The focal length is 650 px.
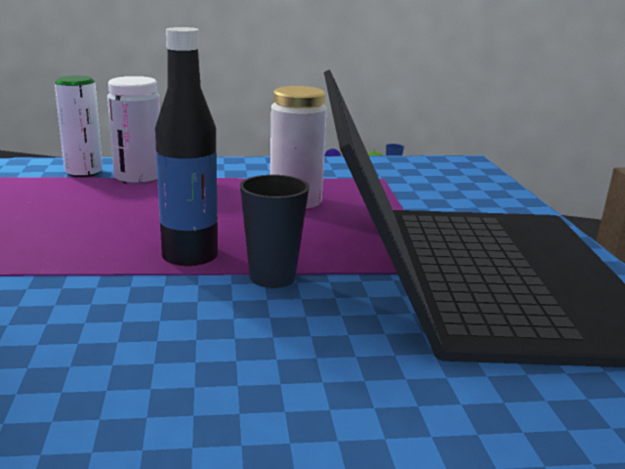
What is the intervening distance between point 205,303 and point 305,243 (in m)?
0.166

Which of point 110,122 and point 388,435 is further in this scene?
point 110,122

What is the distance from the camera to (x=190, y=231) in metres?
0.651

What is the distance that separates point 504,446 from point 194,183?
0.362m

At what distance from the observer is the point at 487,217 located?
796 mm

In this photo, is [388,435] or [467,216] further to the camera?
[467,216]

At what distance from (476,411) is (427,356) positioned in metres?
0.073

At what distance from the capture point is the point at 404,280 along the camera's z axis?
0.501m

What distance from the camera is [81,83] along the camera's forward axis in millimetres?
853

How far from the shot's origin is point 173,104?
0.610 metres

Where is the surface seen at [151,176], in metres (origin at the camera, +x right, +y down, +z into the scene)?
(-0.220, -0.080, 0.884)

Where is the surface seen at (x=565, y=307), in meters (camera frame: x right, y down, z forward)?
(0.227, 0.065, 0.601)

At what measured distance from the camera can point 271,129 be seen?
79.3 centimetres

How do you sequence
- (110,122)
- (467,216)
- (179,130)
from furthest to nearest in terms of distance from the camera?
(110,122)
(467,216)
(179,130)

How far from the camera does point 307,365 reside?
52.1 cm

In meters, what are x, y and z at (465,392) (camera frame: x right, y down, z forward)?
(0.115, 0.119, 0.501)

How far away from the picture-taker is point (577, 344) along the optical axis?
1.787 feet

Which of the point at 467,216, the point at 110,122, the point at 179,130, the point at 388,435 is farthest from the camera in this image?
the point at 110,122

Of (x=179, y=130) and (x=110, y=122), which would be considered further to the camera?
(x=110, y=122)

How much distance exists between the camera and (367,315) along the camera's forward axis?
0.599 m

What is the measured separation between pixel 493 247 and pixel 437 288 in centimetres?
12.5

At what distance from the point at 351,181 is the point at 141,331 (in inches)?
18.12

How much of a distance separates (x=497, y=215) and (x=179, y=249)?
0.389 meters
